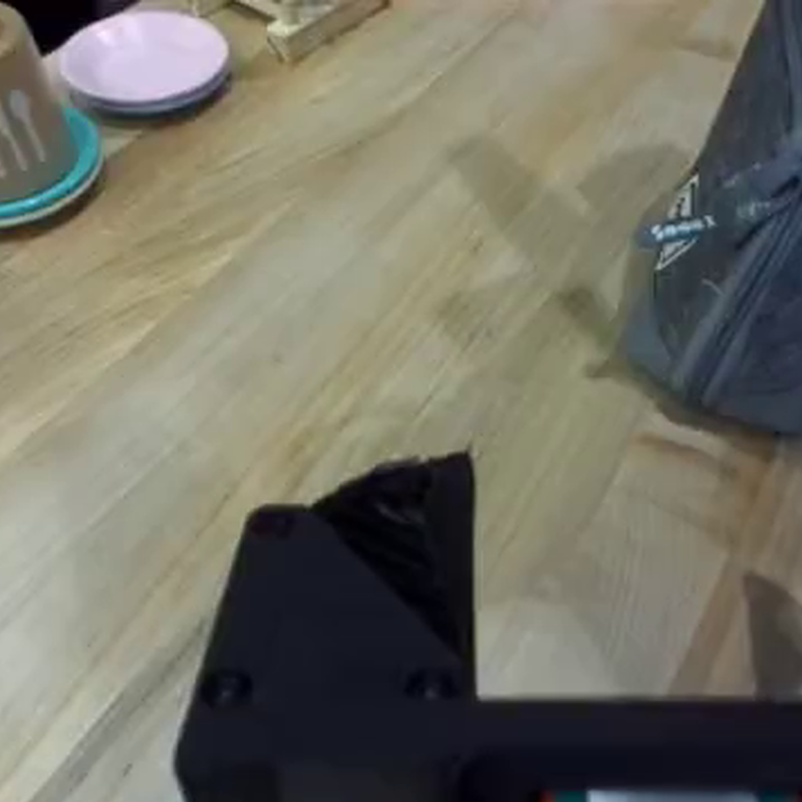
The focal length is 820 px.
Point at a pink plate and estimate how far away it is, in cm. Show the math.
Location: (151, 55)
Edge pixels: (61, 57), (228, 57)
Apparent size = 228 - 61 = 167 px
Real size: about 7.9 cm
Depth = focal length * real size / apparent size = 820 * 7.9 / 167 = 38.8 cm
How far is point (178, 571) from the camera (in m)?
0.26
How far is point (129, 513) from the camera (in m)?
0.27
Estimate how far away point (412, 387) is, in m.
0.31
